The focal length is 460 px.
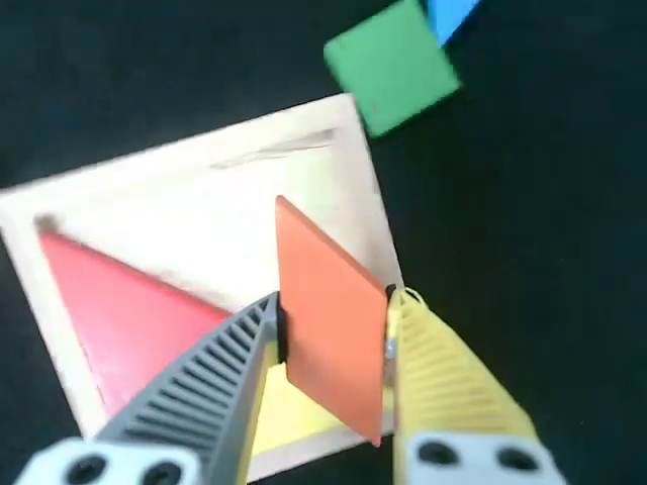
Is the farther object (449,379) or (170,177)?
(170,177)

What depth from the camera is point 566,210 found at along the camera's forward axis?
180 mm

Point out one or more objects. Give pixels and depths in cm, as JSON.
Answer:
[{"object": "tray", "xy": [183, 152], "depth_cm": 15.2}, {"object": "green square", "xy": [393, 66], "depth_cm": 15.8}]

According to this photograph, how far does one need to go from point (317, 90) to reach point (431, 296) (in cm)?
8.7

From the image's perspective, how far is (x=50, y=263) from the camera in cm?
15.1

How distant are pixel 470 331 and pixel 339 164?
8.3 cm

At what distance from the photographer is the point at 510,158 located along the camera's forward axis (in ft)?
0.576

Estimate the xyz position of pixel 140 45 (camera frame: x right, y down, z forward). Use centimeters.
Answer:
(-5.8, -6.4, 15.6)

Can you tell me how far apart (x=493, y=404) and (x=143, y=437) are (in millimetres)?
65

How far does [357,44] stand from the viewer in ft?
0.513

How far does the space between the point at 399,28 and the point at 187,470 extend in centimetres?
14.6

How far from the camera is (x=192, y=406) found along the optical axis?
3.44 inches

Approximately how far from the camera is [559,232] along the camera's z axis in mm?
181

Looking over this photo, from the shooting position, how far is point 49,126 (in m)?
0.153

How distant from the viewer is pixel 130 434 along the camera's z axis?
0.262ft

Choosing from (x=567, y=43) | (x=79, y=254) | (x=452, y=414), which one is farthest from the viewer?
(x=567, y=43)

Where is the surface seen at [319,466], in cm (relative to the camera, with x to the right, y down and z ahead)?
(0.3, 8.7, 17.5)

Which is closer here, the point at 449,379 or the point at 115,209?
the point at 449,379
